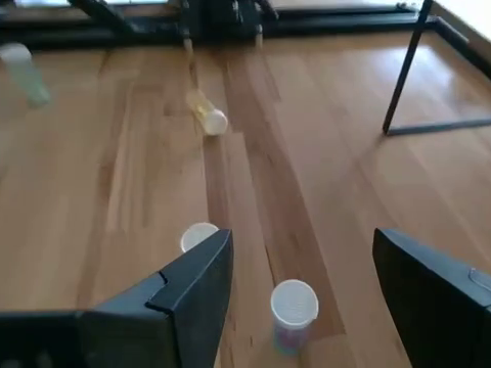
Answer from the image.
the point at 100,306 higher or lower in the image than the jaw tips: lower
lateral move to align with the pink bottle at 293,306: left: 0.2 centimeters
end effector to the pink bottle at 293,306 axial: 5.2 centimeters
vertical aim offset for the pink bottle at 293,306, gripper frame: down: 7.1 centimeters
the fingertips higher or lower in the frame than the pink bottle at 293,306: higher
